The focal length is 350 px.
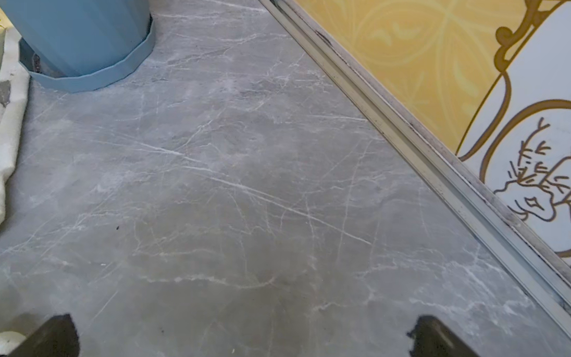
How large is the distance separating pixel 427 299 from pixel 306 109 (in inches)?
6.29

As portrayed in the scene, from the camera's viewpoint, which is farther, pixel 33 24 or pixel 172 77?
pixel 172 77

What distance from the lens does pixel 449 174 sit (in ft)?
0.952

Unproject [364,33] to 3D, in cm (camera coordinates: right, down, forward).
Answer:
(8.6, -15.3, 39.6)

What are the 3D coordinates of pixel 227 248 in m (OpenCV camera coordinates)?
(-0.040, 0.043, 0.239)

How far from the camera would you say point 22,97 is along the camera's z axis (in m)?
0.287

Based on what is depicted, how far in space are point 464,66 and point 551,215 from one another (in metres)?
0.125

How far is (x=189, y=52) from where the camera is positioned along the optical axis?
34.3cm

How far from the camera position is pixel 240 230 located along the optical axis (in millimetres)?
247

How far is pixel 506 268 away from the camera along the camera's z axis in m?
0.252

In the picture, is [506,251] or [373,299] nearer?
[373,299]

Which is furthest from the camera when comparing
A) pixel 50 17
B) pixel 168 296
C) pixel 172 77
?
pixel 172 77

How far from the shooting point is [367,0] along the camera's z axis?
37.4 cm

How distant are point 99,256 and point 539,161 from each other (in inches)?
12.89

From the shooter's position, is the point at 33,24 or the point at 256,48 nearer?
the point at 33,24

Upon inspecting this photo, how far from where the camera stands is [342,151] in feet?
0.956

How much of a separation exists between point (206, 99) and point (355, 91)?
13.7cm

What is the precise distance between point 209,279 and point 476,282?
0.540 feet

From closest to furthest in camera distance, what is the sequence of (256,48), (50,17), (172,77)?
(50,17), (172,77), (256,48)

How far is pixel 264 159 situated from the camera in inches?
11.03

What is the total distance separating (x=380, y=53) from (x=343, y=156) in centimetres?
15.9

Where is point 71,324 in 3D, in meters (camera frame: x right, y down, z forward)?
(-0.059, 0.037, 0.094)

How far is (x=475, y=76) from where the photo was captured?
0.313 m
